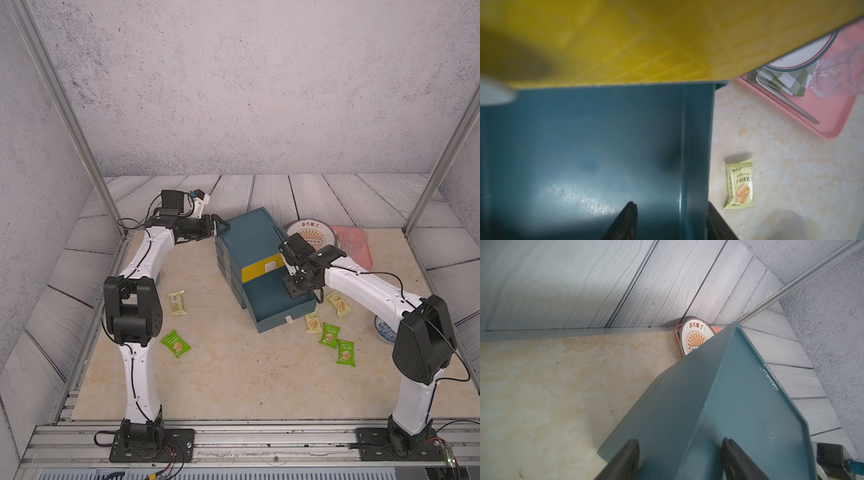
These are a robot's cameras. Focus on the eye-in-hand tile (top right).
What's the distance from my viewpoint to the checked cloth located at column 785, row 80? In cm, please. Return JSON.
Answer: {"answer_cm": 21.9}
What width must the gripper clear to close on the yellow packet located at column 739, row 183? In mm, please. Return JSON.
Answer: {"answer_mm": 43}
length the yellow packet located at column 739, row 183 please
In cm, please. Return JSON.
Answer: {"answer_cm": 7.7}
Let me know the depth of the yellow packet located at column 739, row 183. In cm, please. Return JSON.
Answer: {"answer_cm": 22.7}
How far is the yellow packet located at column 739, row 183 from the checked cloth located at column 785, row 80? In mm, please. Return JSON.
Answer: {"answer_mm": 176}
